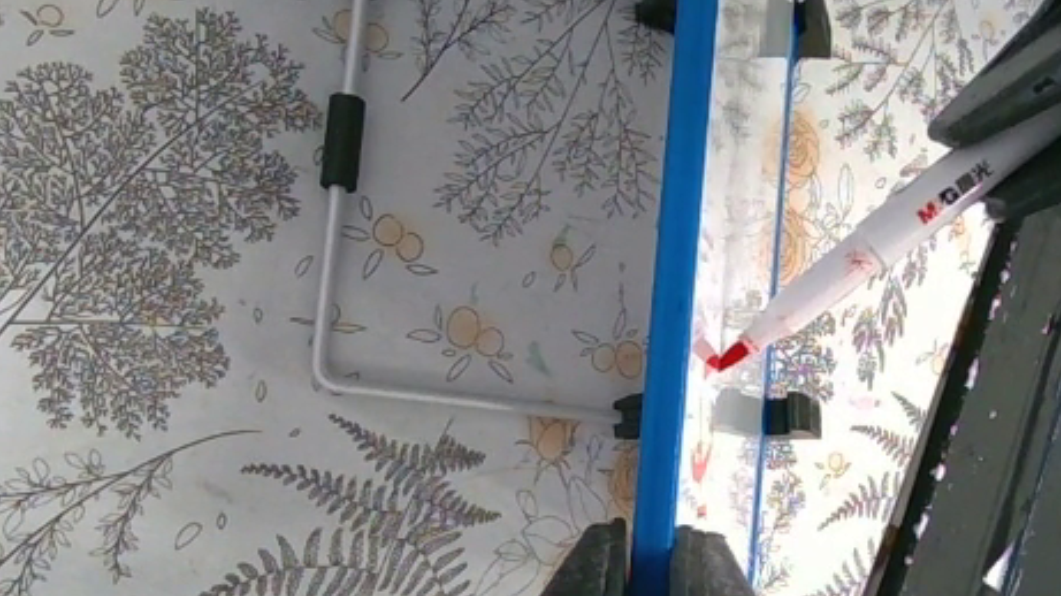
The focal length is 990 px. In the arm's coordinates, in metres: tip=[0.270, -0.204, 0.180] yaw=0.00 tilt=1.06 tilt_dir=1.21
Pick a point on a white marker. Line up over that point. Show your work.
White marker: at (924, 205)
Where the gripper would land: (356, 529)
Error right in the picture ≈ 0.050 m
Error up in the picture ≈ 0.061 m
Picture right, in the arm's axes = (cos(yaw), sin(yaw)) = (cos(0.00), sin(0.00)) = (1.000, 0.000)
Picture up, in the arm's axes = (-sin(yaw), cos(yaw)) = (0.000, 1.000)
Move = error right × picture right + error up × picture up = 0.050 × (1.000, 0.000) + 0.061 × (0.000, 1.000) = (0.050, 0.061) m
New position = tip + move = (0.270, -0.204) + (0.050, 0.061) = (0.320, -0.143) m
Length of the move = √(0.050² + 0.061²) = 0.079 m
Lined up to begin with (within 0.02 m)? 0.079 ≥ 0.02, so no
